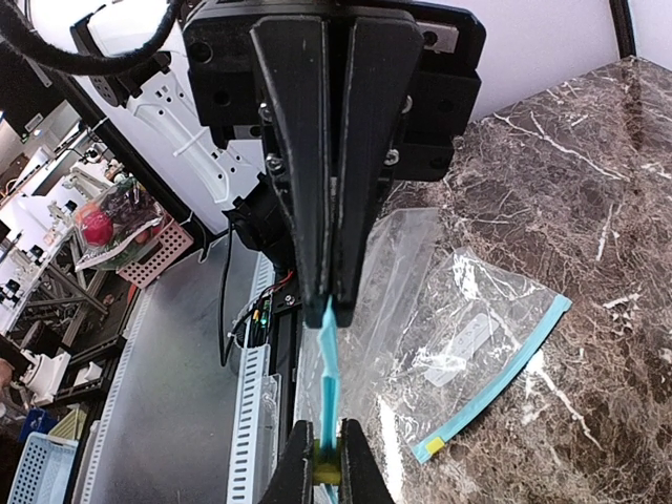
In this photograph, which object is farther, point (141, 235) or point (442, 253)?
point (141, 235)

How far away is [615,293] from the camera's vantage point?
0.26m

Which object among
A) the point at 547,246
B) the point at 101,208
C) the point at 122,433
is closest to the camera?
the point at 547,246

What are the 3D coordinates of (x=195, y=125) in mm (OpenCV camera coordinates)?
(-156, -153, 395)

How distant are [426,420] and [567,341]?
14.6 centimetres

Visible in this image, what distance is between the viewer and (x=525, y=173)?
42.5 centimetres

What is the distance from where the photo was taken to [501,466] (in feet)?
0.75

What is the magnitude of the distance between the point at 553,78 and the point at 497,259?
0.45 m

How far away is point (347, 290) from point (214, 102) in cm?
8.9

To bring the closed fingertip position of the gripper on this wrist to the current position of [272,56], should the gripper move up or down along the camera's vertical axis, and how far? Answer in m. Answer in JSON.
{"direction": "up", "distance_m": 0.101}

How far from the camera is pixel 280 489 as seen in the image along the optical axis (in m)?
0.06

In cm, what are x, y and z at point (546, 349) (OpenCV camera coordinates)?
(19.7, 8.6, 27.2)

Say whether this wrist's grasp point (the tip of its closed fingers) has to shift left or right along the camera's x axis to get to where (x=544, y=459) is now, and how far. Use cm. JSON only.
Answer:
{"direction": "right", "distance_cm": 17.0}

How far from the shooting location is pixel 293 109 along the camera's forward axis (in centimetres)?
7.7

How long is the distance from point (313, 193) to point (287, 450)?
5.9cm

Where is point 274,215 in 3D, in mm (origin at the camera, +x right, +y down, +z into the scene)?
(-66, -48, 461)

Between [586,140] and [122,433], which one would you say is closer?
[586,140]

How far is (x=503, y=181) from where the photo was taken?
43.9cm

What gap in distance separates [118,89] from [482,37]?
392 millimetres

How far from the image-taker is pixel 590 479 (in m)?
0.18

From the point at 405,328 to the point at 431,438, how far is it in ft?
0.44

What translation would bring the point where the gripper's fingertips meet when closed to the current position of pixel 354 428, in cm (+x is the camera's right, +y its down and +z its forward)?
(0.7, -0.7, -0.9)

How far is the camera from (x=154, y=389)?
0.53 m

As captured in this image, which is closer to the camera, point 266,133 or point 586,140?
point 266,133

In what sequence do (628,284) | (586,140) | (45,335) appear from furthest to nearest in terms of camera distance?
(45,335)
(586,140)
(628,284)

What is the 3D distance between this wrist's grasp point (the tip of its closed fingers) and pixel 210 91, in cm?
11.7

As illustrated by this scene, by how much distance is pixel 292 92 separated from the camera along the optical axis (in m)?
0.08
